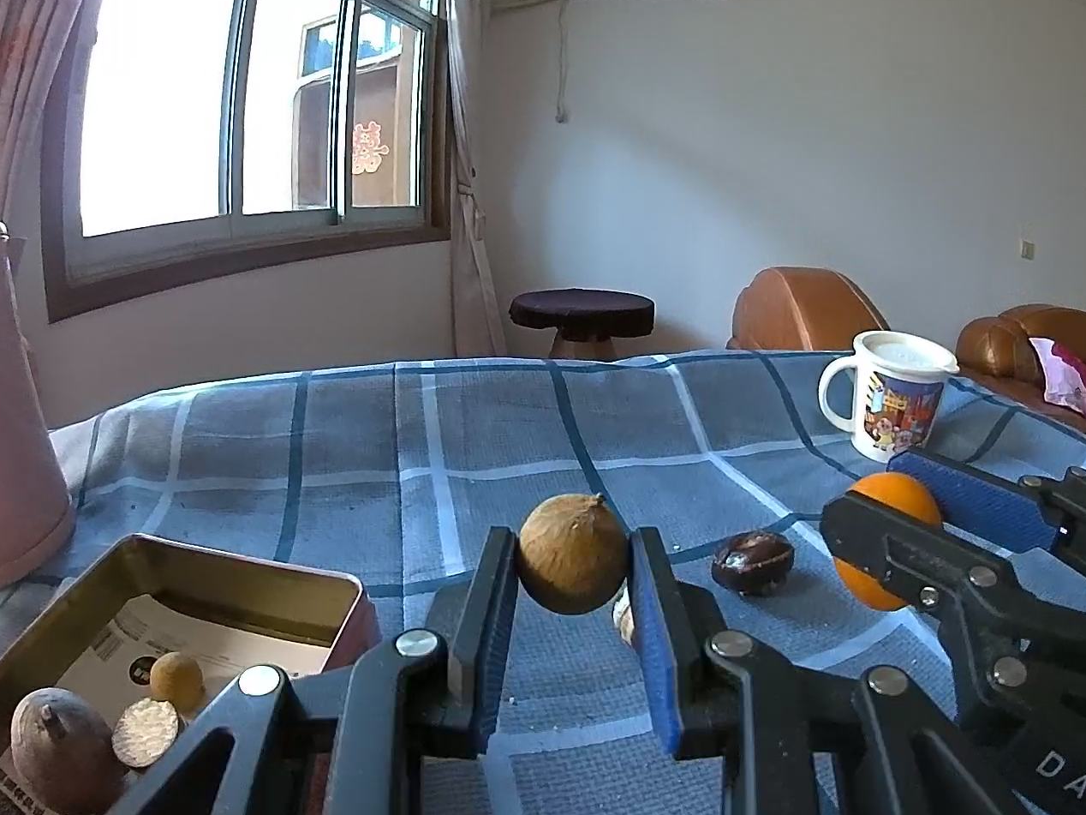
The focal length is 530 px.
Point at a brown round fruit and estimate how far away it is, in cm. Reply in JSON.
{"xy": [573, 565], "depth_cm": 10.7}
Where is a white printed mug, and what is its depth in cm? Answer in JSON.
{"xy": [888, 398], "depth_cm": 37.8}
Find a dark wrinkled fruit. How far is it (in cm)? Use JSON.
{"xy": [753, 562], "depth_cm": 24.8}
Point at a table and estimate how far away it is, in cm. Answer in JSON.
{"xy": [477, 432], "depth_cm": 38.2}
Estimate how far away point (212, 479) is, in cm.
31.1
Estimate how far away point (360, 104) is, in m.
1.72
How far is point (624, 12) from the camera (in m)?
2.07
